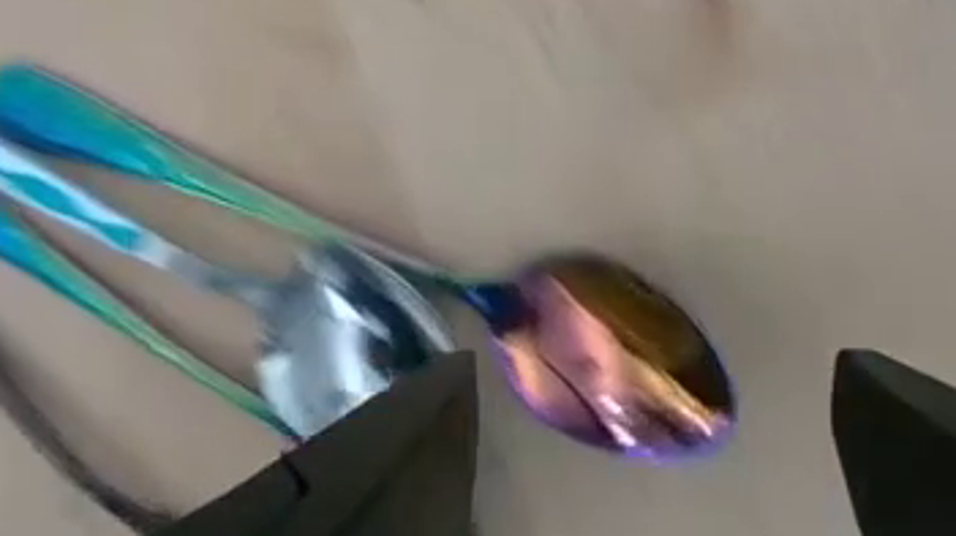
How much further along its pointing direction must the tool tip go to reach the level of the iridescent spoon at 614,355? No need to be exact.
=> It's 5 centimetres.
